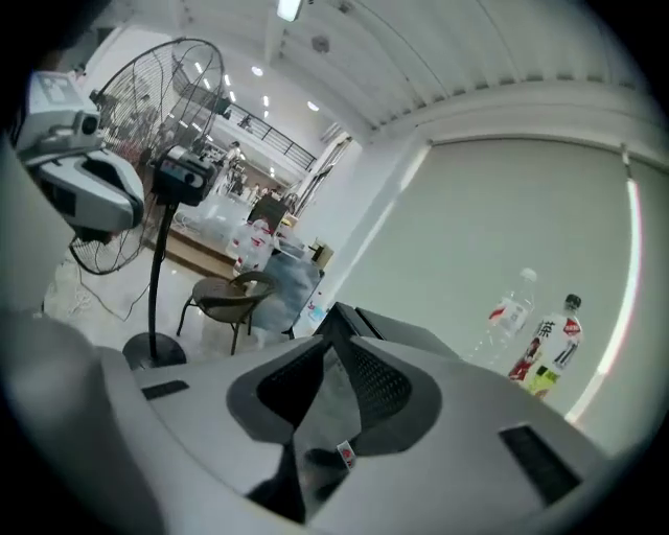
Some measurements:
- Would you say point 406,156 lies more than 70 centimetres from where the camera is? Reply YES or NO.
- YES
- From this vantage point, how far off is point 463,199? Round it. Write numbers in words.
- ninety centimetres
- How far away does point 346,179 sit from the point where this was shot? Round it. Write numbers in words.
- two hundred twenty-five centimetres
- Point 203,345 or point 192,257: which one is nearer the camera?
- point 203,345
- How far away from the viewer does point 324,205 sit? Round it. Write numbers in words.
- two hundred fifty centimetres
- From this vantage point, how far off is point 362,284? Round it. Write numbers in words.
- one hundred thirty-eight centimetres
